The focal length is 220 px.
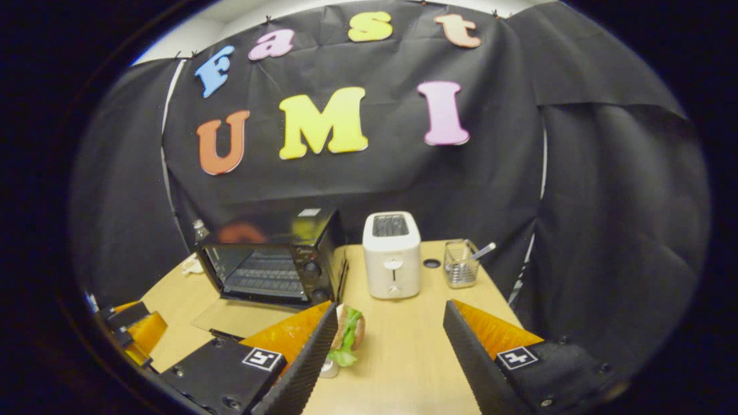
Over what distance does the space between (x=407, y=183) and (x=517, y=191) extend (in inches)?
20.25

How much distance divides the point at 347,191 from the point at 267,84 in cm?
67.8

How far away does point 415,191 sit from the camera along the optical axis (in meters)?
0.84

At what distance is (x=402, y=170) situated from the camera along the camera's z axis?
2.684 feet

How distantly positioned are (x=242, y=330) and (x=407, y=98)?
989mm

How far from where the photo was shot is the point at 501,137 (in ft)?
2.46

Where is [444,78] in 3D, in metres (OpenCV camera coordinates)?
(0.299, -0.616, 0.705)

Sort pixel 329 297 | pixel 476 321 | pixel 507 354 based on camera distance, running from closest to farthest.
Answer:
pixel 507 354, pixel 476 321, pixel 329 297

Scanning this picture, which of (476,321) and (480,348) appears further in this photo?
(476,321)

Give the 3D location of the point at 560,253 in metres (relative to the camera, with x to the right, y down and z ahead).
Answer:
(0.826, 0.209, 0.636)

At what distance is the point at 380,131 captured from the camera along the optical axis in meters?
0.79

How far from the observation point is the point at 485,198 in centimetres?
82.9

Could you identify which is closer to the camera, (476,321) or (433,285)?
(476,321)

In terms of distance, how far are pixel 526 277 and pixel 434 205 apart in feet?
2.26

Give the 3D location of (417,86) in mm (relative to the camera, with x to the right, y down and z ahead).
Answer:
(186, -562, 728)

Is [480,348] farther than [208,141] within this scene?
No

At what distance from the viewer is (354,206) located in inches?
33.44

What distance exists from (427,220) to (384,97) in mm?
598

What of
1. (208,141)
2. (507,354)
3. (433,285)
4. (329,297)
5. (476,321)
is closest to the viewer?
(507,354)

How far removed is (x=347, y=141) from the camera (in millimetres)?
803

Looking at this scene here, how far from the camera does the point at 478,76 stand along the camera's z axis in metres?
0.67

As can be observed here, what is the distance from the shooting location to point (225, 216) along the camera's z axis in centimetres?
78.5

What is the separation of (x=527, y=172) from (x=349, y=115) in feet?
2.71
